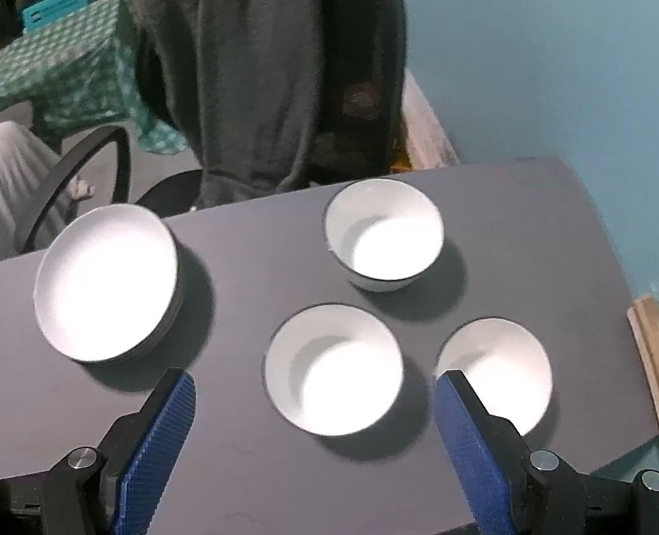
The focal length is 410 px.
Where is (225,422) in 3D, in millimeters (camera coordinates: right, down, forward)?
(-90, 136, 336)

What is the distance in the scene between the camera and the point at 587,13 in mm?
327

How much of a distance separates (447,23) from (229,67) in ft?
1.404

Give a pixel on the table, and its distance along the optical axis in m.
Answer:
(231,481), 0.313 m

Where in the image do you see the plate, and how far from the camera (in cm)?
[107,281], 38.5 cm

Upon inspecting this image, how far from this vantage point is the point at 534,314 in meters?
0.377

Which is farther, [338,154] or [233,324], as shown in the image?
[338,154]

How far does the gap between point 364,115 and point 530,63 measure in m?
0.254

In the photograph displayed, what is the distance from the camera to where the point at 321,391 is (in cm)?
34.4

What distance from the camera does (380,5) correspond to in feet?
1.226

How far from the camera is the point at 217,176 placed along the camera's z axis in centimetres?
65.8

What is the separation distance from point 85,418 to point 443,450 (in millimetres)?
336

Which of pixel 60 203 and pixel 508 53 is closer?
pixel 508 53

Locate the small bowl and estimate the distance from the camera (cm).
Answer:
(497, 374), 34.2 cm

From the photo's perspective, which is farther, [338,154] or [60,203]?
[60,203]

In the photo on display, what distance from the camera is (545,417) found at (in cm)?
33.1

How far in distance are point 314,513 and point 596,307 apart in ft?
1.148

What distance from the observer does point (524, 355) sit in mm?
322

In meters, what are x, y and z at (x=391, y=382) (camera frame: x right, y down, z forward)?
(0.048, 0.089, 0.309)

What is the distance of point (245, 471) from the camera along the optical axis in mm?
318
